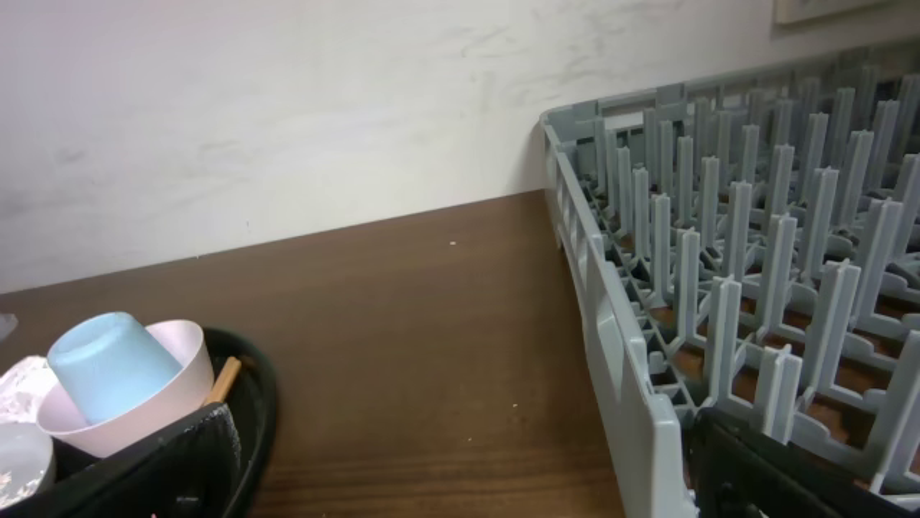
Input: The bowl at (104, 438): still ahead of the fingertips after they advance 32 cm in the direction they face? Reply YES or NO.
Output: NO
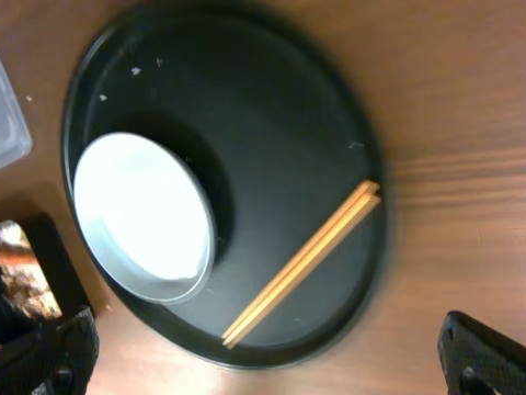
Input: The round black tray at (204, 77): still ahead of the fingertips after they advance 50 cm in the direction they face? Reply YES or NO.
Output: NO
